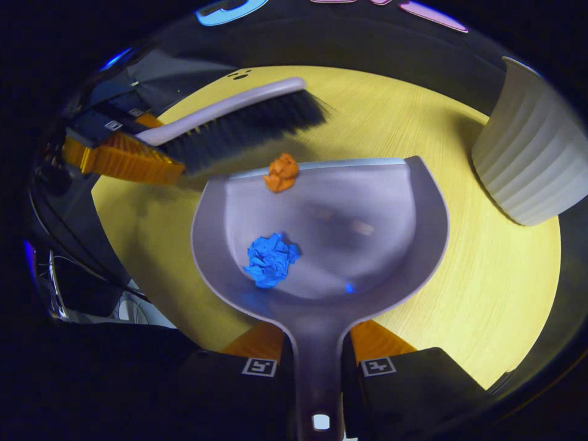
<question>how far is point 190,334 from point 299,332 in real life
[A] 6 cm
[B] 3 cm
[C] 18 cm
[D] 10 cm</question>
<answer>[C] 18 cm</answer>
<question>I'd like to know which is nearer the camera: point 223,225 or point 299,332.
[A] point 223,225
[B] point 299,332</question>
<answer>[B] point 299,332</answer>
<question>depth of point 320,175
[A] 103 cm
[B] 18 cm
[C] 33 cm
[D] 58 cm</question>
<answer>[B] 18 cm</answer>
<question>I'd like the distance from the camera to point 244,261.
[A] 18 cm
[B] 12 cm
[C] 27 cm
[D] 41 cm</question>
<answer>[A] 18 cm</answer>
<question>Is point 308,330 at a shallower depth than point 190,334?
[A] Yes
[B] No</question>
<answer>[A] Yes</answer>
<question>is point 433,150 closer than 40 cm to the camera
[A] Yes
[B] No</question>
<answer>[A] Yes</answer>
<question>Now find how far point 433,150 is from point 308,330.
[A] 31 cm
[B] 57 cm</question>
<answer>[A] 31 cm</answer>
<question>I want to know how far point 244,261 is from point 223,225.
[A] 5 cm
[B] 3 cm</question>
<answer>[A] 5 cm</answer>
